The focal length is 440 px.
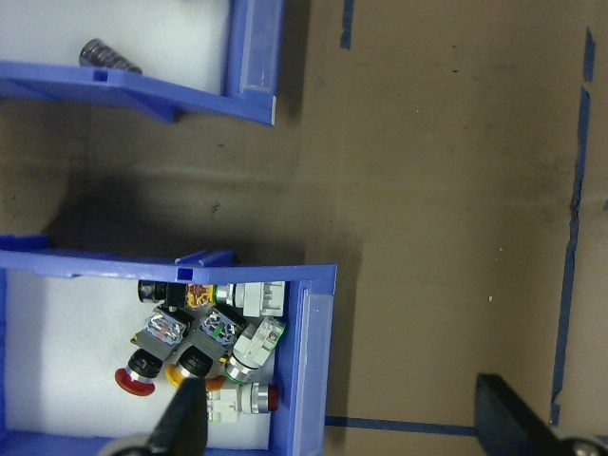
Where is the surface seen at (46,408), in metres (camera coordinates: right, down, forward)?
(-0.254, 0.176, 0.425)

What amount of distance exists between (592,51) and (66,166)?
52.9cm

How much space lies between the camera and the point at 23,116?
0.441m

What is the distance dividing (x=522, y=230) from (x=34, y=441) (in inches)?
20.22

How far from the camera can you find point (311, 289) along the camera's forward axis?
1.199ft

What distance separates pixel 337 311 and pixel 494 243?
16.9cm

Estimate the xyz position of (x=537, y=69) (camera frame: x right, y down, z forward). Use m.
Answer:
(0.222, -0.153, 0.425)

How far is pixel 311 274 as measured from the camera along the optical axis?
14.23 inches

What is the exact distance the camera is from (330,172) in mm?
435

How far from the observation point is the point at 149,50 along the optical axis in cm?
41.2

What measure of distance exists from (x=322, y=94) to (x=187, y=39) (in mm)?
137

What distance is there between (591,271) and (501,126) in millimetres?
168

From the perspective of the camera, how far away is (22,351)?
1.389 feet

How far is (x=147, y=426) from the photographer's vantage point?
0.422 meters

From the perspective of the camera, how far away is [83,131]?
17.33 inches

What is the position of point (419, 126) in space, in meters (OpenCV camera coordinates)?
(0.109, -0.098, 0.430)

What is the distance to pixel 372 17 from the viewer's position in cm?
42.7

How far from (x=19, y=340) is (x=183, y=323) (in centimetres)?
17.5
